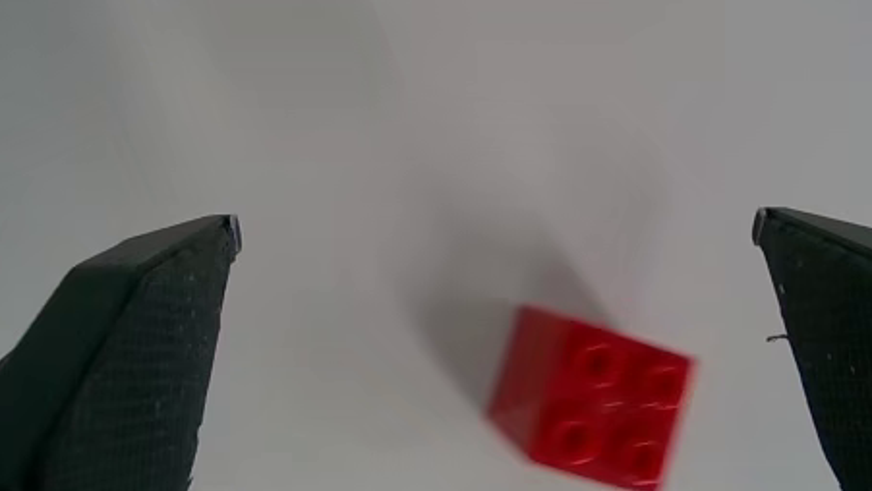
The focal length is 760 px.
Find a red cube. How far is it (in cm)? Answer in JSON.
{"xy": [586, 401], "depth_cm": 14.7}
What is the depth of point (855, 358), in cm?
8.0
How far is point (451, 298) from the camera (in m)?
0.17
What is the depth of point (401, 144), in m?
0.18
